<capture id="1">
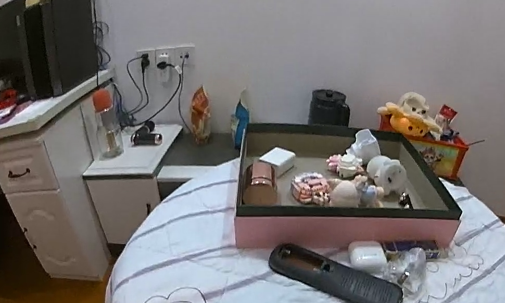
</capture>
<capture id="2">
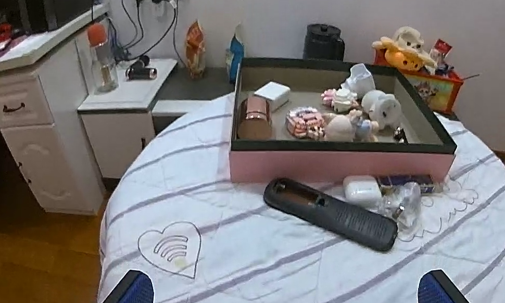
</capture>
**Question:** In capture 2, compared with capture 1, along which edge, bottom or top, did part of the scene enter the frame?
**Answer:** bottom

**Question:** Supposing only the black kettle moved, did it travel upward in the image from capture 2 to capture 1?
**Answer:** no

